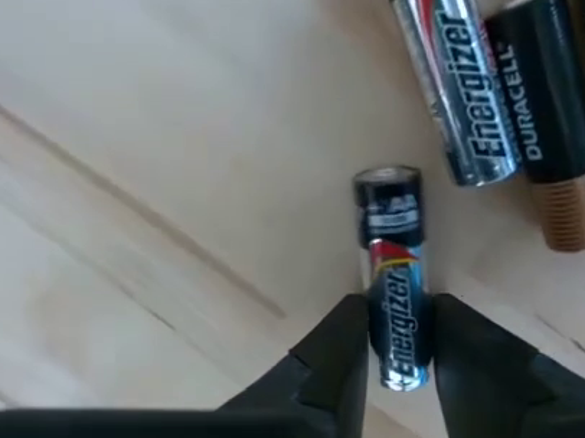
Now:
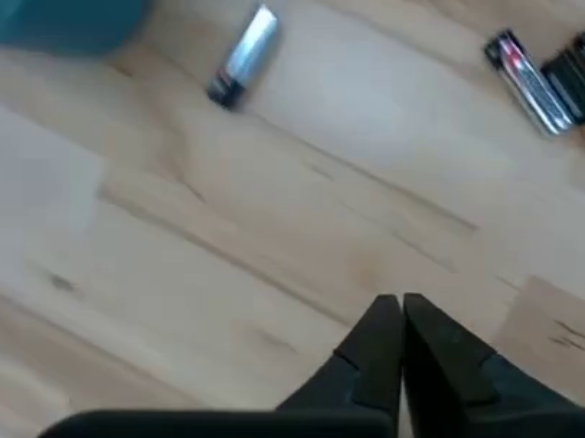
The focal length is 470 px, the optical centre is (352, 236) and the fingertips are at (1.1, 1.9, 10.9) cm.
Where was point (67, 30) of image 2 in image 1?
out of view
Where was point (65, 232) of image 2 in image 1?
out of view
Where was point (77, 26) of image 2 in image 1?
out of view
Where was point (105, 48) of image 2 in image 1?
out of view
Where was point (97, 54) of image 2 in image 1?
out of view
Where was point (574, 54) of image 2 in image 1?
[572, 6]
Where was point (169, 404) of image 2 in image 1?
out of view
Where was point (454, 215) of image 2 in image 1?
[240, 278]
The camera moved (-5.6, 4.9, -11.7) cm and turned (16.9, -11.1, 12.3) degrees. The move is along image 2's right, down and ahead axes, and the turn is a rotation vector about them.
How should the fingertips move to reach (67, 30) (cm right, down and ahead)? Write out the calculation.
Same point in image 1: out of view, so can't triangulate
Depth ≈ 18.9 cm
Right of the camera ≈ -11.6 cm
Down from the camera ≈ -8.4 cm
From the fingertips = (right, down, depth) - fingertips = (-11.6, -8.4, 18.9) - (1.1, 1.9, 10.9) = (-12.7, -10.3, 8.0) cm
Between the fingers? no
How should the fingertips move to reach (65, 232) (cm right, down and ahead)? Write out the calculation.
Same point in image 1: out of view, so can't triangulate
Depth ≈ 25.2 cm
Right of the camera ≈ -15.6 cm
Down from the camera ≈ -0.2 cm
From the fingertips = (right, down, depth) - fingertips = (-15.6, -0.2, 25.2) - (1.1, 1.9, 10.9) = (-16.7, -2.1, 14.3) cm
Between the fingers? no
